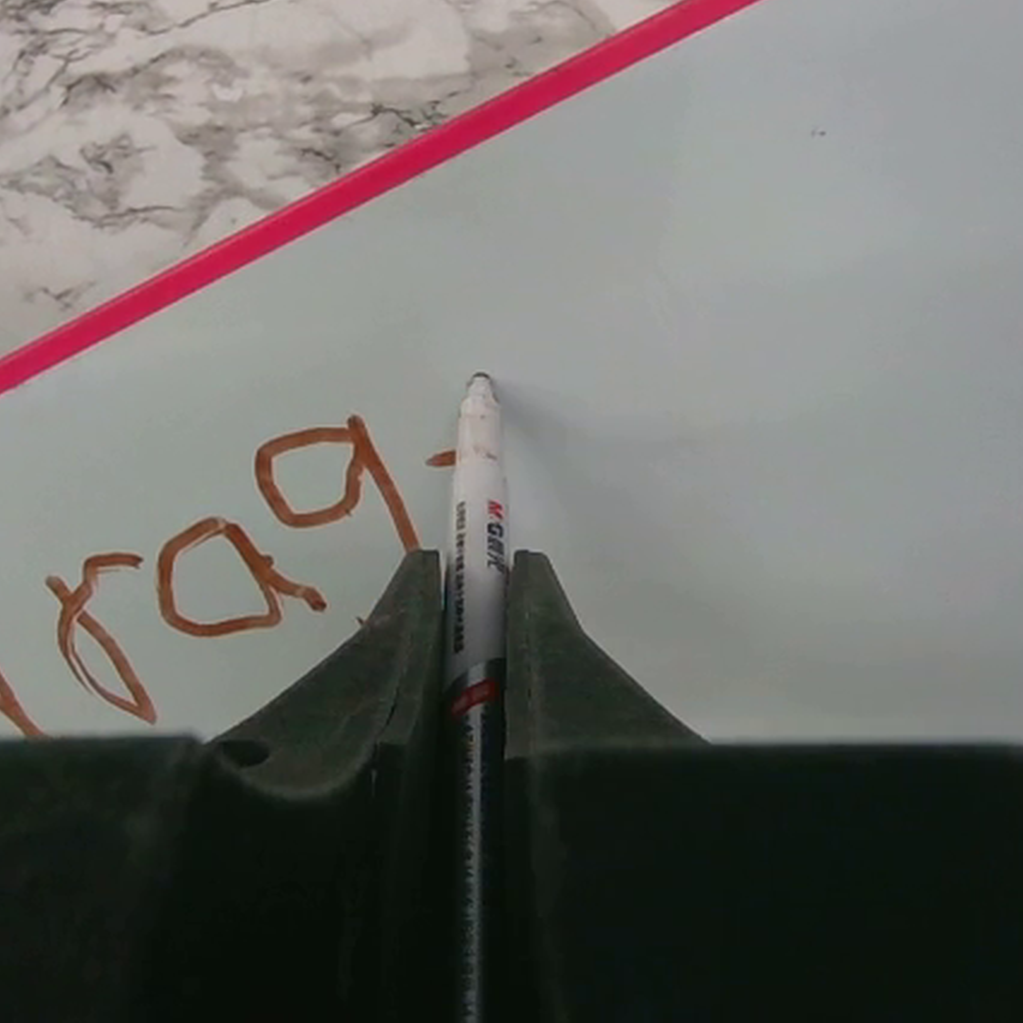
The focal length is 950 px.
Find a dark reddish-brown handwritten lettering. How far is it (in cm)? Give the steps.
Pixel: (260, 565)
Edge pixels: (165, 544), (268, 628)
Apparent span = sqrt((268 - 165)^2 + (628 - 544)^2) = 133 px
Real span: about 2.8 cm
Depth = focal length * real span / apparent span = 950 * 2.8 / 133 = 20.0 cm
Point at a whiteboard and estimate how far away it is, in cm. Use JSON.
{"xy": [884, 459], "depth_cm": 18.9}
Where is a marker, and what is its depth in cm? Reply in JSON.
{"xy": [479, 517], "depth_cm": 14.5}
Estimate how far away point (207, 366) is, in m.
0.18
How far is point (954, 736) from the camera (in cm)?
21.5
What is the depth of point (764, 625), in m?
0.20
